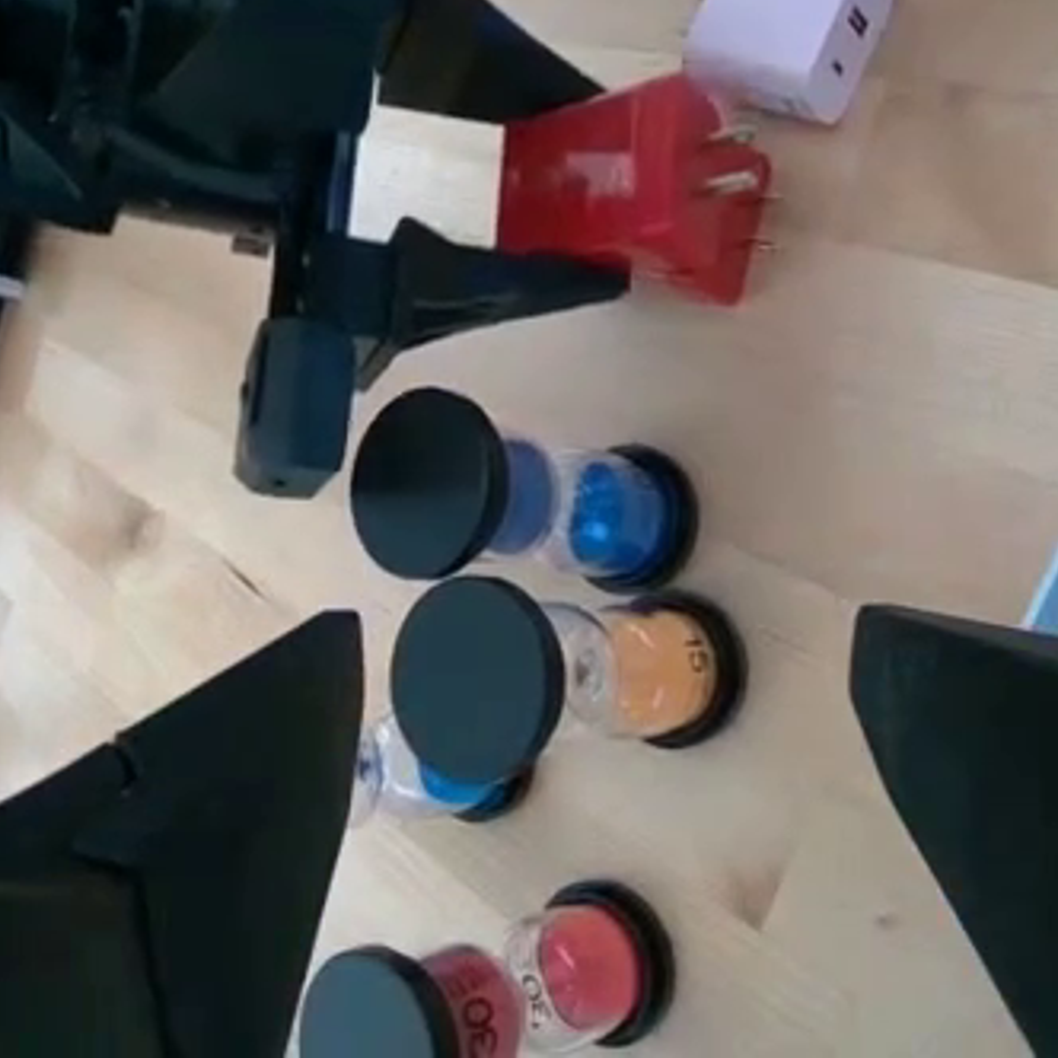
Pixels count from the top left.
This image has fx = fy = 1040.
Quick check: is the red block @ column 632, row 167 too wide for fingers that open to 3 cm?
Yes
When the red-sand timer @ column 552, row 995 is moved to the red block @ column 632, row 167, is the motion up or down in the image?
Up
